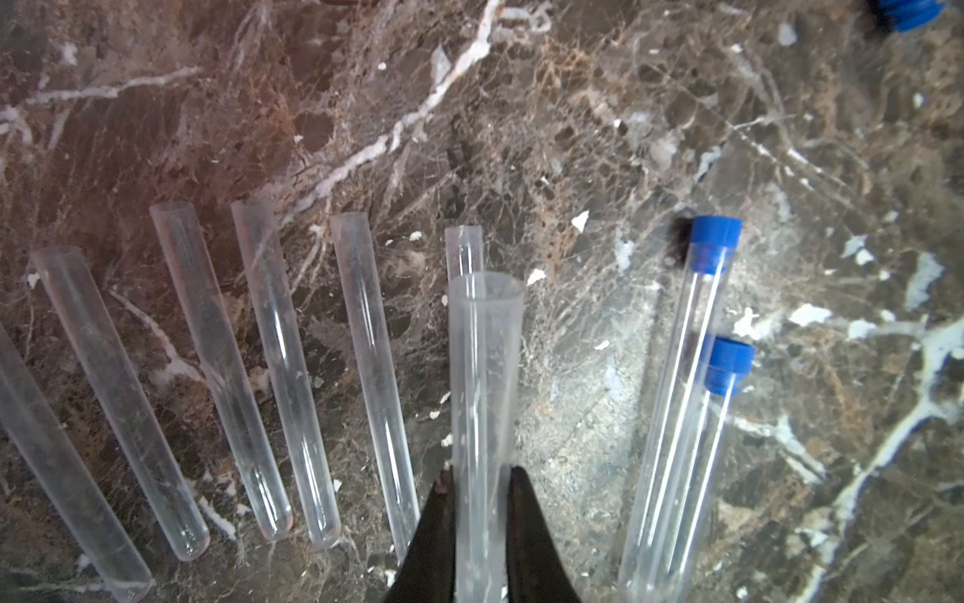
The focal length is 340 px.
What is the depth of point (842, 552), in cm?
14.7
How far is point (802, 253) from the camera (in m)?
0.135
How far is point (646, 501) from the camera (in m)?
0.152
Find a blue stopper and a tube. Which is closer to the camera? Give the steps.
Blue stopper: at (731, 357), depth ~ 12.9 cm
Tube: at (175, 218), depth ~ 15.6 cm
Comparison: 12.9 < 15.6
Closer: blue stopper
